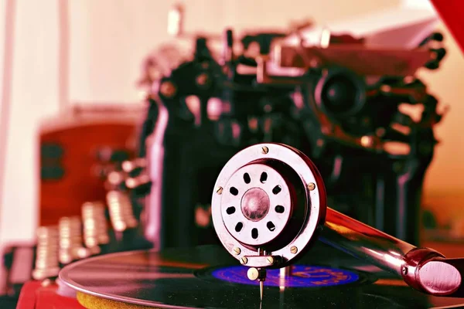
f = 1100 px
Question: Which one is less deep in the scene, the blue record label located at (x=291, y=280) or the round metal soundbox head located at (x=268, y=203)? Use a full sentence.
Answer: Looking at the blue record label located at (x=291, y=280) and the round metal soundbox head located at (x=268, y=203), the camera sits closer to the round metal soundbox head.

Question: I need the width of the round metal soundbox head located at (x=268, y=203). Use a full sentence.
Answer: The physical width of the round metal soundbox head located at (x=268, y=203) comes out to 5.6 cm.

Question: length the blue record label located at (x=291, y=280) please
Use a full sentence.
Answer: Along its longest axis, the blue record label located at (x=291, y=280) measures 7.7 cm.

